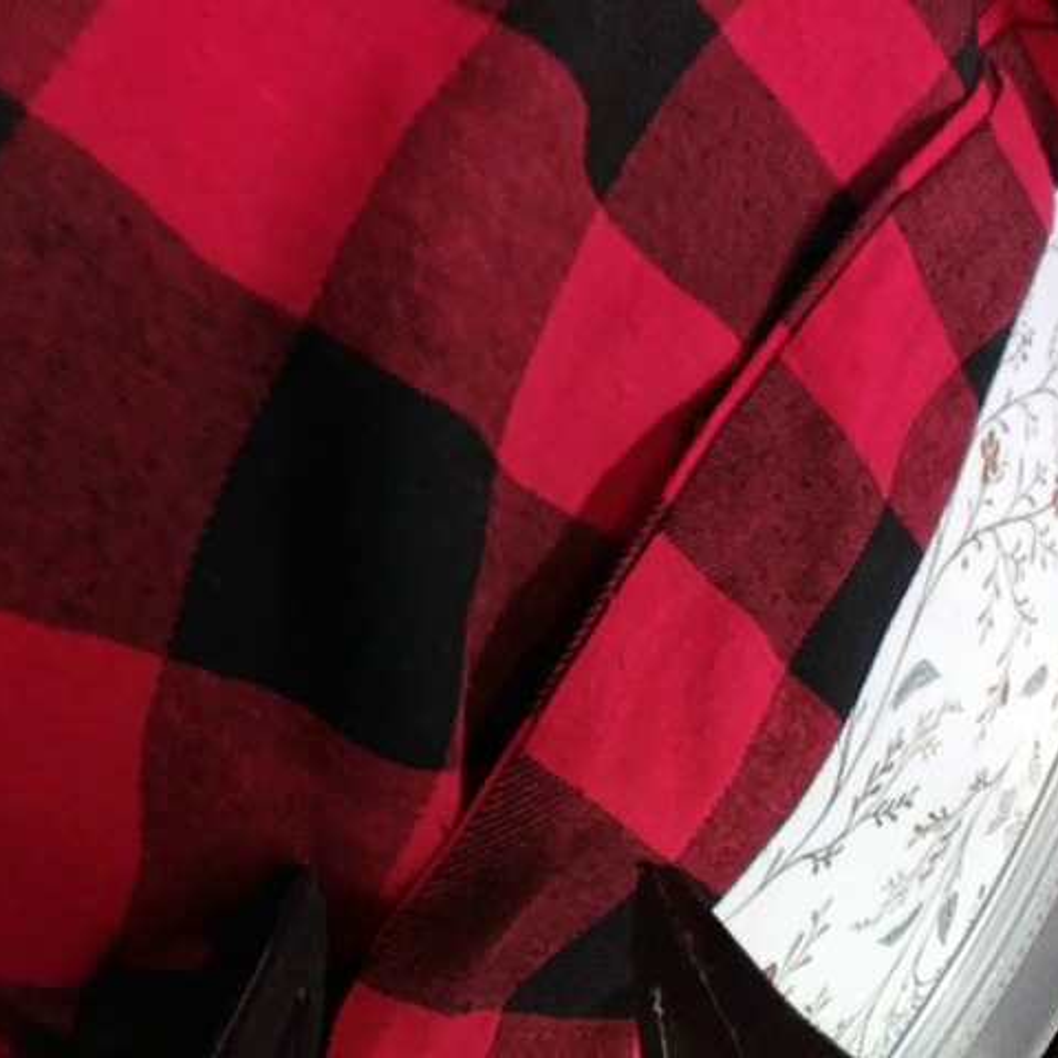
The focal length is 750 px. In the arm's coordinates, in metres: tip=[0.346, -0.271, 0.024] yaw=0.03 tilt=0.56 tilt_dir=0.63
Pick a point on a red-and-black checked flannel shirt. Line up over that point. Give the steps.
Red-and-black checked flannel shirt: at (375, 441)
Going straight down, the gripper lands at: (471, 888)
Gap right in the image: about -0.013 m
Gap up in the image: about 0.061 m
Image right, in the arm's axes = (cos(yaw), sin(yaw)) = (cos(0.03), sin(0.03)) = (1.000, 0.030)
Image up, in the arm's axes = (-sin(yaw), cos(yaw)) = (-0.030, 1.000)
Move = gap right * image right + gap up * image up = -0.013 * (1.000, 0.030) + 0.061 * (-0.030, 1.000) = (-0.015, 0.061) m
Target = tip + move = (0.346, -0.271) + (-0.015, 0.061) = (0.331, -0.210) m
Length of the move = sqrt((-0.015)^2 + 0.061^2) = 0.063 m
Lined up before moving (within 0.02 m)? 0.063 >= 0.02, so no
